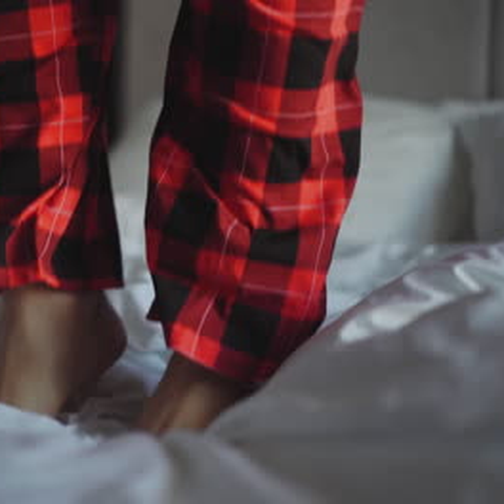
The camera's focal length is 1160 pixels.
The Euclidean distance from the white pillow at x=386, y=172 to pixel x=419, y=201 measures 7.0 centimeters.
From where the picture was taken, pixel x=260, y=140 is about 108.2 centimeters away.
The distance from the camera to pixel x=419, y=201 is 186.5 centimeters.
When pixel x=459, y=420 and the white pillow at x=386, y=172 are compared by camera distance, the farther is the white pillow at x=386, y=172.
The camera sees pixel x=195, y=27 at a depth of 113.4 centimeters.
